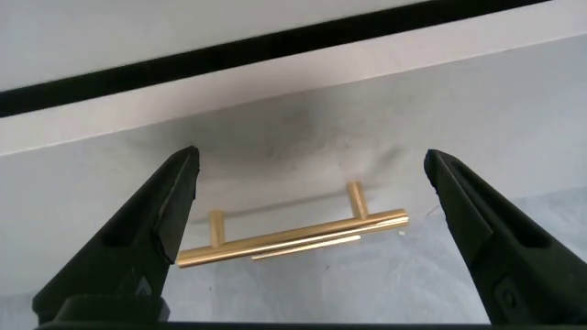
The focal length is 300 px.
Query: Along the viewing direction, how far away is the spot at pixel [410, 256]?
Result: 24.3 in
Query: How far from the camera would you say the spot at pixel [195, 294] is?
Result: 25.5 in
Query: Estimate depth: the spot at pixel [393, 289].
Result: 23.5 in
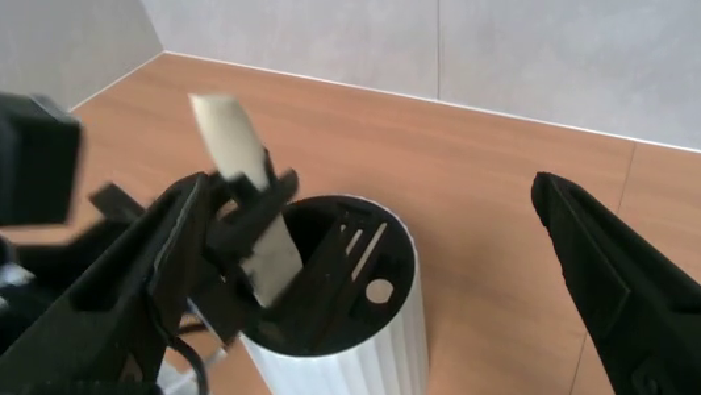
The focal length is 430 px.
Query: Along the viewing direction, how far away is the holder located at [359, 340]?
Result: 11.7 in
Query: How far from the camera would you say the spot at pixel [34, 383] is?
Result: 2.5 in
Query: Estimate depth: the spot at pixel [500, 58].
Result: 27.7 in
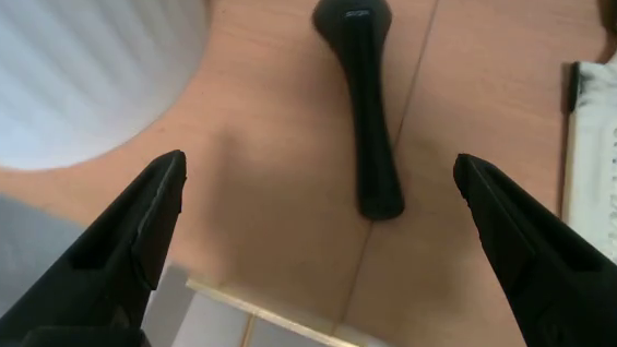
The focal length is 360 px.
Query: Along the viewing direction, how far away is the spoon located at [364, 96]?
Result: 8.8 in
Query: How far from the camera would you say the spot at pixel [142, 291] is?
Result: 3.5 in
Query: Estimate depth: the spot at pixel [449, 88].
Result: 9.9 in
